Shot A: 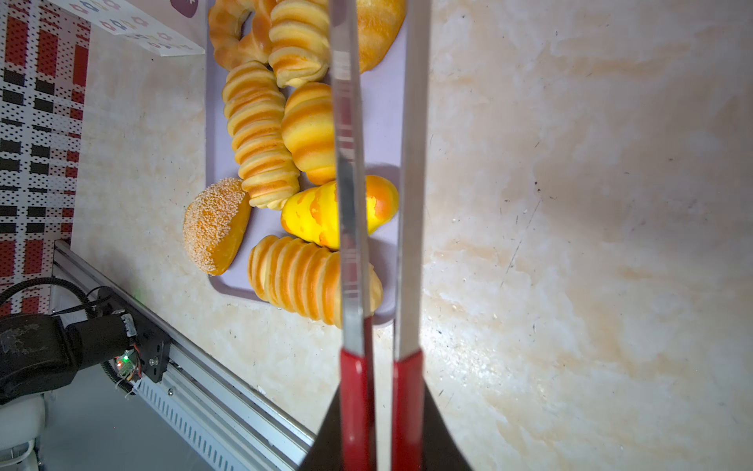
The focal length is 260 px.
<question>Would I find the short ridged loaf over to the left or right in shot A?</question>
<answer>left</answer>
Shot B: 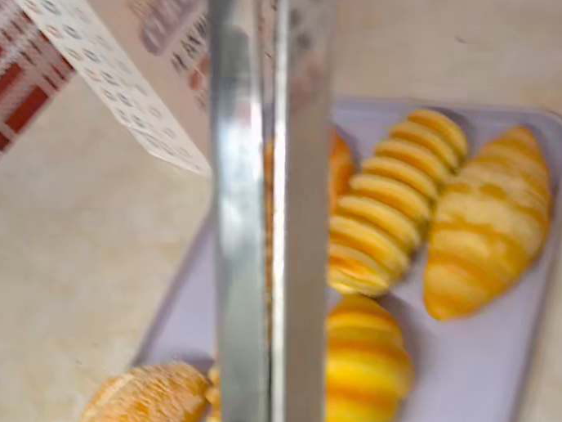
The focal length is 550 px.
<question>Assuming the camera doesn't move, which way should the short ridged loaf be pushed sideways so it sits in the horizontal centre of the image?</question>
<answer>left</answer>
